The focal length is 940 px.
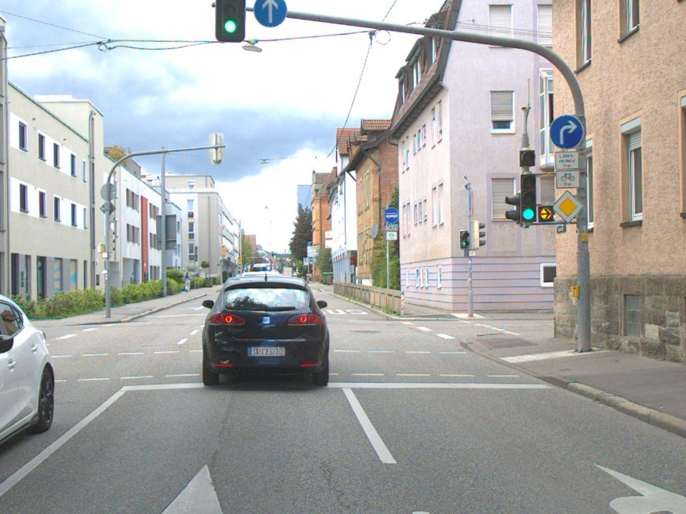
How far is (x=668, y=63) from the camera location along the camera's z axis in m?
14.3

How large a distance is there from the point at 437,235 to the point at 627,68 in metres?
19.0

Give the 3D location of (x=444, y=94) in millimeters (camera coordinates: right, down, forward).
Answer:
(3537, -5467, 33109)

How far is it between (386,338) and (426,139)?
17.6m

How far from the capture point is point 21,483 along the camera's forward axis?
23.1 feet

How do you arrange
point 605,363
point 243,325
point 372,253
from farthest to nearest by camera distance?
point 372,253 > point 605,363 > point 243,325

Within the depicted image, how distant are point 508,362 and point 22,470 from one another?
10.3 m

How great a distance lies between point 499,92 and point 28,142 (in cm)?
2450

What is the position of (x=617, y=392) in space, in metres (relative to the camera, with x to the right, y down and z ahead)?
(3.32, 1.56, 11.44)

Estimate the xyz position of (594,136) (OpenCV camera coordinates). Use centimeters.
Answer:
(458, -208, 1723)

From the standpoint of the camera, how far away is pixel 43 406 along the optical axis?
30.2ft

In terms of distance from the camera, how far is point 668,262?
1449 cm

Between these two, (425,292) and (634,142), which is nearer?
(634,142)

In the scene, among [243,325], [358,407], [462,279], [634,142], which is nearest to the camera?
[358,407]

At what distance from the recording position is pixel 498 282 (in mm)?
32128

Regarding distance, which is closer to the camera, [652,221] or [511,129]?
[652,221]

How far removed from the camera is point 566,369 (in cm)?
1464

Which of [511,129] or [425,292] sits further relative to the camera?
[425,292]

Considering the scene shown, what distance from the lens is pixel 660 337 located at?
14745mm

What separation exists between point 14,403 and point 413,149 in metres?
33.4

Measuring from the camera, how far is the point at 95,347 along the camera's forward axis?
64.9 feet

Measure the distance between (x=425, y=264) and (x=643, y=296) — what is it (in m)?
22.5

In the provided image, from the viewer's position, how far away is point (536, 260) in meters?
32.2
